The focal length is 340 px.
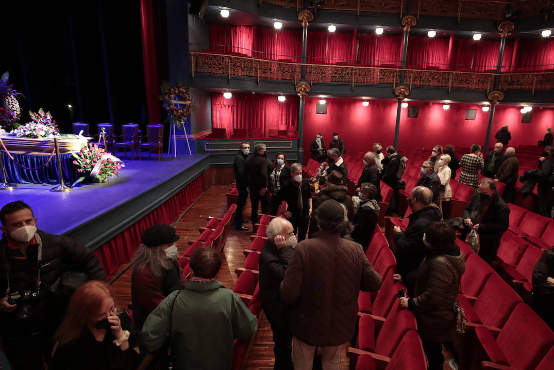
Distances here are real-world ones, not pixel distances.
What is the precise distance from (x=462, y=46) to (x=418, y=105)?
3.74 m

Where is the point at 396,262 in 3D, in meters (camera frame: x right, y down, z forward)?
(1.06, 0.69, 2.90)

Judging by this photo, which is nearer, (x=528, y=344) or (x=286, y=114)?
(x=528, y=344)

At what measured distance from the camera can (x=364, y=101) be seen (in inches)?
519

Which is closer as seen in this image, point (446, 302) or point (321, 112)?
point (446, 302)

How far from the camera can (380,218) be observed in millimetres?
5839

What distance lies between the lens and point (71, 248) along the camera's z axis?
2.31 metres

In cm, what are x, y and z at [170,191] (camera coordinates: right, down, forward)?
(-200, 13, 645)

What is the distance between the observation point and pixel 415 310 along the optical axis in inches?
89.1

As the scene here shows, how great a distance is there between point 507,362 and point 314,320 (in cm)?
133

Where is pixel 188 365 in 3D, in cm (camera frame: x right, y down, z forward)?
(-45, 93, 175)

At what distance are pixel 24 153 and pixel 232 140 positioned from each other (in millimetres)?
5463

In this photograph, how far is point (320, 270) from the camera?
1858 millimetres

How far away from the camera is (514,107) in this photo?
1277 centimetres

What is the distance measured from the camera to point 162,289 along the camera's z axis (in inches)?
86.0

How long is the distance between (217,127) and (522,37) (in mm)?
12841

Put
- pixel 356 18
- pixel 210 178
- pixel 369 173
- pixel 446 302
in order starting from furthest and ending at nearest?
1. pixel 356 18
2. pixel 210 178
3. pixel 369 173
4. pixel 446 302

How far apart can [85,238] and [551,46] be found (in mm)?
17216

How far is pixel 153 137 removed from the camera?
903cm

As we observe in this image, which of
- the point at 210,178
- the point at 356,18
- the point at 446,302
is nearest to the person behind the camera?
the point at 446,302

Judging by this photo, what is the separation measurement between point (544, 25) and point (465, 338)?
1332 cm

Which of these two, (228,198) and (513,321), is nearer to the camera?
(513,321)

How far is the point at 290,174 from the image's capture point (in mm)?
4435
